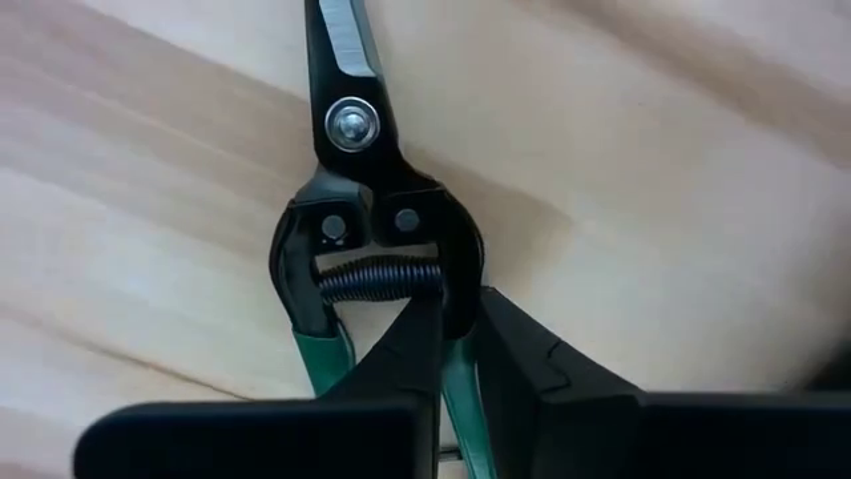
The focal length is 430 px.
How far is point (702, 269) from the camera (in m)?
0.10
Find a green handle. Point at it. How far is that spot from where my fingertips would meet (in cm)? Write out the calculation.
Where the fingertips would meet: at (465, 309), depth ~ 10.9 cm
Green handle: at (326, 351), depth ~ 10.4 cm
Forward = object depth - fingertip depth = 10.4 - 10.9 = -0.5 cm
Right of the fingertips ~ -3.4 cm
Down from the fingertips ~ 1.0 cm
Total distance = sqrt(forward**2 + right**2 + down**2) = sqrt((-0.5)**2 + (-3.4)**2 + 1.0**2) = 3.6 cm
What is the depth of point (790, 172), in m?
0.09
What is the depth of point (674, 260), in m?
0.10
